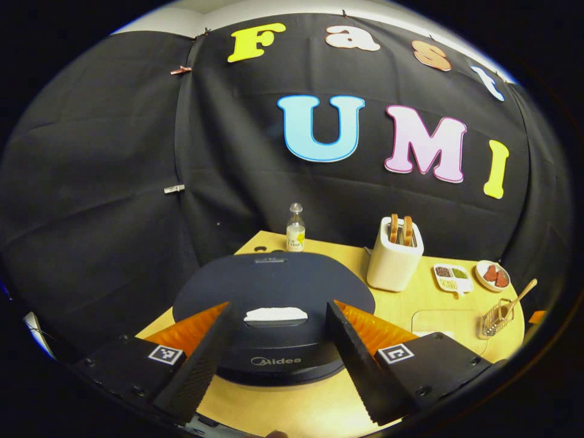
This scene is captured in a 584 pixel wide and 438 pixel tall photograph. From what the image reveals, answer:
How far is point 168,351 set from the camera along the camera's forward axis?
0.059 meters

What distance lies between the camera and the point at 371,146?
606mm

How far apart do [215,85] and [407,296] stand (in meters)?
1.188

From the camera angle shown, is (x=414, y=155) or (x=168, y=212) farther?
(x=168, y=212)

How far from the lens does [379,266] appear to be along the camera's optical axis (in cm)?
46.3

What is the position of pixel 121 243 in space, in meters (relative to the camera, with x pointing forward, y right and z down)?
(0.523, -0.652, 0.103)

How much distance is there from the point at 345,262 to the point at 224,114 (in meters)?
0.823

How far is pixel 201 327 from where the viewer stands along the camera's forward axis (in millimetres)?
99

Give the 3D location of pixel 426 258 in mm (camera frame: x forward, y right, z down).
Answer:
(596, 518, 169)

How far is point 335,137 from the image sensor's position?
630mm

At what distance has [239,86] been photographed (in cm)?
63.5

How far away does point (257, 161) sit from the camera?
0.735m

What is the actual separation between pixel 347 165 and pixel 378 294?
0.491 m

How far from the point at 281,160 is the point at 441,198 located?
652mm

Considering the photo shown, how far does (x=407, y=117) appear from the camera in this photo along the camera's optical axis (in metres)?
0.518

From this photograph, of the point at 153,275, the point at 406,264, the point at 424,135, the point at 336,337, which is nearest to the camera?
the point at 336,337

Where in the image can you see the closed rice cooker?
(274,298)

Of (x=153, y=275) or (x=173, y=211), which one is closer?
(x=153, y=275)
